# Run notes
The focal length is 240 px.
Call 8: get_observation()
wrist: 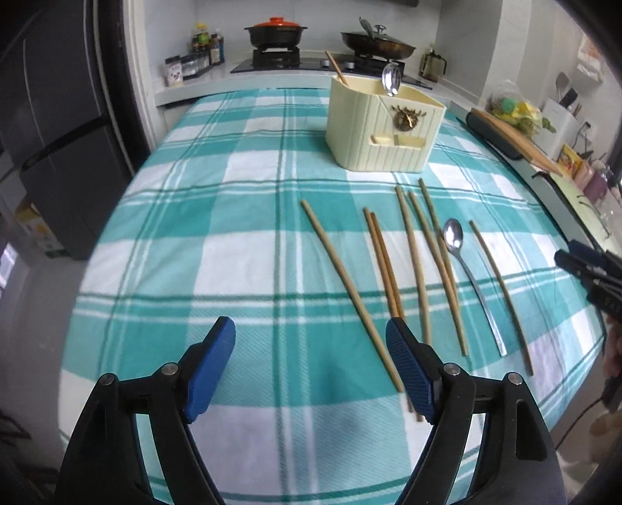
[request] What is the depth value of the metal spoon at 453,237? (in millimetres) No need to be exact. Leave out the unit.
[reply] 251
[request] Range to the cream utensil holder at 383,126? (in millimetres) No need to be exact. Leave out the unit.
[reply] 279
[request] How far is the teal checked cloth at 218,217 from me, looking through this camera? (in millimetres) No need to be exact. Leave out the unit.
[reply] 266
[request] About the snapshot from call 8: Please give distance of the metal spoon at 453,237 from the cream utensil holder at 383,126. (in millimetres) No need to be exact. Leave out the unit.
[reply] 171
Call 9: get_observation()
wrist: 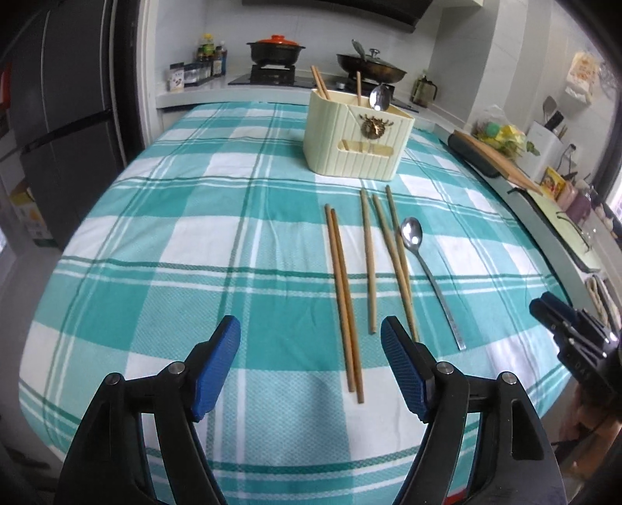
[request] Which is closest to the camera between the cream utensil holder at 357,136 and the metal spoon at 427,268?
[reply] metal spoon
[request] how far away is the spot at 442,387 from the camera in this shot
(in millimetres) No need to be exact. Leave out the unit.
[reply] 64
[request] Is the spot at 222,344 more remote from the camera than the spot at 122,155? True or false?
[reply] False
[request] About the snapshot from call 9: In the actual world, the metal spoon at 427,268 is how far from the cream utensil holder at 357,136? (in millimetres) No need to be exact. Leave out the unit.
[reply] 215
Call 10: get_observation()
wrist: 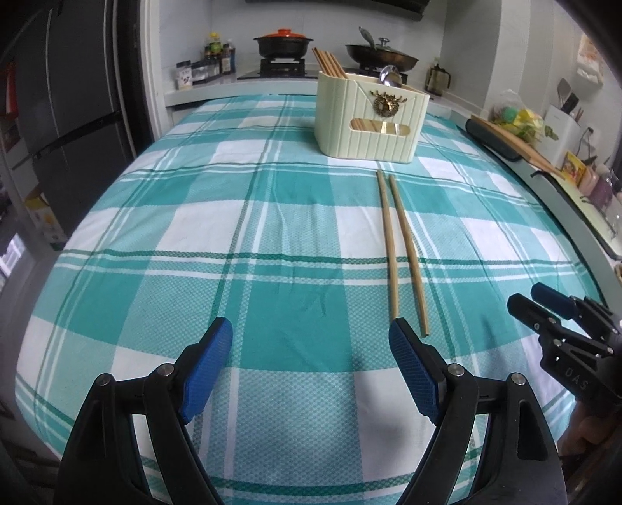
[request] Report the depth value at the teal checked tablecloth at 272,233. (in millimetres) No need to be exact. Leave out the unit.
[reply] 220
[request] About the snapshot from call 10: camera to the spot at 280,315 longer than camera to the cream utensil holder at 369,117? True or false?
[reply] False
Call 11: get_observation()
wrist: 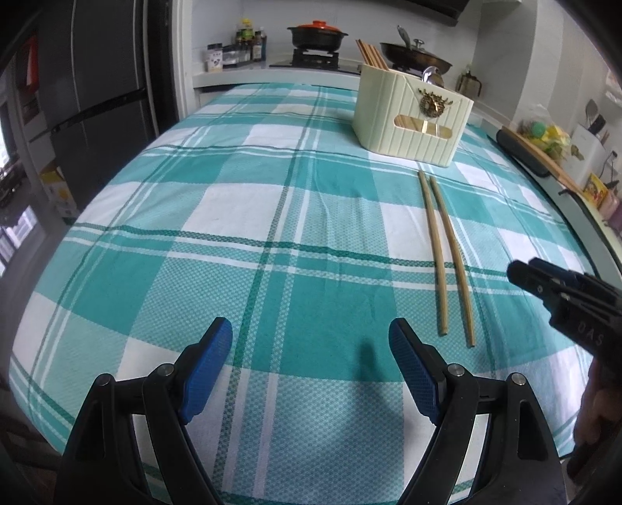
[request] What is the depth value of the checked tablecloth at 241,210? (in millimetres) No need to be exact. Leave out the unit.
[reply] 206
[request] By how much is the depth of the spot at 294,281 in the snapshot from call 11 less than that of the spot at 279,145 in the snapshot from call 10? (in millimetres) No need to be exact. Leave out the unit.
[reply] 195
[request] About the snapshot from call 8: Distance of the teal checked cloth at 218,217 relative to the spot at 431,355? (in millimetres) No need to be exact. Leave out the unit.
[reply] 257
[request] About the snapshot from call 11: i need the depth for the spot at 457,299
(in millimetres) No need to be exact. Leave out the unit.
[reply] 162
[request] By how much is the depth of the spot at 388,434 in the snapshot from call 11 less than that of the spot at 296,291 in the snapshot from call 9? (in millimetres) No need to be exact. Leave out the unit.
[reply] 119
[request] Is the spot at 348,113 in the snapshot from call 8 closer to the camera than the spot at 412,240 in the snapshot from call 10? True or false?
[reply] False
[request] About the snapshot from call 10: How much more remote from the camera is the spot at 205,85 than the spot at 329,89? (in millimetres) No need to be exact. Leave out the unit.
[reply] 356
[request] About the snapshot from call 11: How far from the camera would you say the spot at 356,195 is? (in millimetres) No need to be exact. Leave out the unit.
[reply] 236
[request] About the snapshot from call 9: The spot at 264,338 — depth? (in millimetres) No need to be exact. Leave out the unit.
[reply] 183
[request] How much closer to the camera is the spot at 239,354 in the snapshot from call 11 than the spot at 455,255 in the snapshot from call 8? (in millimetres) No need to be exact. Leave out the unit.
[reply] 128
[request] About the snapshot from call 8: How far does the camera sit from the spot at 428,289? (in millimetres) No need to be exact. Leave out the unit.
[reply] 222
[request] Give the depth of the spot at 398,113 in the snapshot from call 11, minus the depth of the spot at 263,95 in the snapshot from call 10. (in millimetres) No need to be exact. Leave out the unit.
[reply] -358
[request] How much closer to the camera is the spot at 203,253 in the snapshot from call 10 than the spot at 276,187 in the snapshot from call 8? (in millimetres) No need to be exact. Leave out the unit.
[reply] 106
